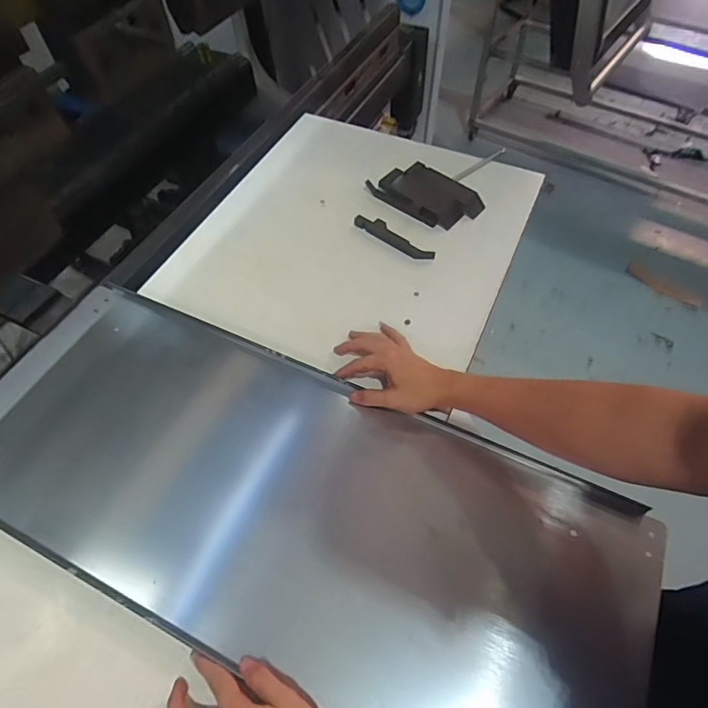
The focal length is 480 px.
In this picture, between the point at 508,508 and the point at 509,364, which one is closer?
the point at 508,508

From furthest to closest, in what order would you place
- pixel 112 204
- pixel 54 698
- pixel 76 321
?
pixel 112 204 → pixel 76 321 → pixel 54 698

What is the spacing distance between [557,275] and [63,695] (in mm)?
1963

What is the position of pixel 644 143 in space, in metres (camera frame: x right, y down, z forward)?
(1.363, -0.988, 2.239)

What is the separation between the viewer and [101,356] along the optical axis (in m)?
0.66

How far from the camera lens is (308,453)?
55.9cm

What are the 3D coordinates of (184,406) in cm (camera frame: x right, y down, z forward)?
(-23.1, 7.1, 65.2)

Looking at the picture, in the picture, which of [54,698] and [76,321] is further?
[76,321]

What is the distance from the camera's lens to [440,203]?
0.80 meters

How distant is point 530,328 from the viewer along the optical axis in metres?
1.79

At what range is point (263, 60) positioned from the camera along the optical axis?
136.5cm

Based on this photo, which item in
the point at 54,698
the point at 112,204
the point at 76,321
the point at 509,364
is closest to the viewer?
the point at 54,698

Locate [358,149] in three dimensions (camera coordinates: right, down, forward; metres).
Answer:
(0.009, -0.368, 0.860)

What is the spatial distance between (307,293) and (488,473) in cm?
35.9

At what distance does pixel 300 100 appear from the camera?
3.598 ft

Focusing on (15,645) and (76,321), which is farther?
(76,321)

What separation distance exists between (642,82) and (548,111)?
63.5 centimetres

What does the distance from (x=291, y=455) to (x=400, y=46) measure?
1323 mm

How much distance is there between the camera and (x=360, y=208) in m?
0.83

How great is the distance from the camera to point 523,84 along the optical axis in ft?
7.92

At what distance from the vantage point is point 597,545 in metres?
0.52

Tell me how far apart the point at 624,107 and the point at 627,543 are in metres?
2.47

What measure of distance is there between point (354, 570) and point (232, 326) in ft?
1.19
